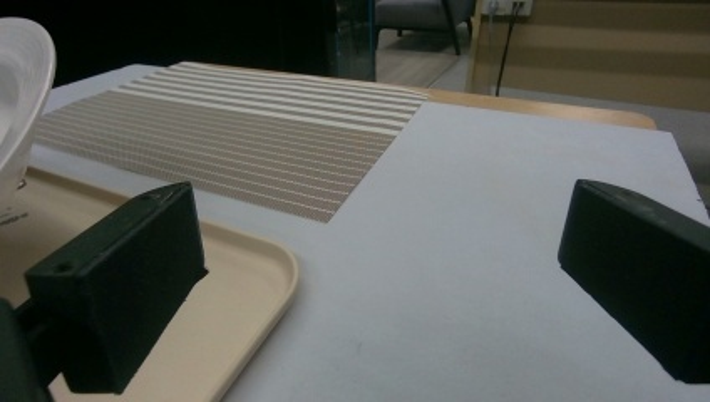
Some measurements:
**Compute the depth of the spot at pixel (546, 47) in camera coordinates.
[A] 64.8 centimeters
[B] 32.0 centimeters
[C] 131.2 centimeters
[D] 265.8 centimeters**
[C] 131.2 centimeters

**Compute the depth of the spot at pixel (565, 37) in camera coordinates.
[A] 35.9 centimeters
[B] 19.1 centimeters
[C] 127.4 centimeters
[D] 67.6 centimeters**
[C] 127.4 centimeters

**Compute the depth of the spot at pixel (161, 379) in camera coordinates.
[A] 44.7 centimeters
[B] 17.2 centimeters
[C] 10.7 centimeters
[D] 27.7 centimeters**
[B] 17.2 centimeters

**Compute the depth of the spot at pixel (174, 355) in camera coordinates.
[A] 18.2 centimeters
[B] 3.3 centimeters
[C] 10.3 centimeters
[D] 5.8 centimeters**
[A] 18.2 centimeters

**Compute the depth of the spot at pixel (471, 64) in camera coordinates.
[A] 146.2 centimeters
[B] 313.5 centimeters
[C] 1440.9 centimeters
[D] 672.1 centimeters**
[A] 146.2 centimeters

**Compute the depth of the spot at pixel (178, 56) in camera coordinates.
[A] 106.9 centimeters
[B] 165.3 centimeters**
[A] 106.9 centimeters

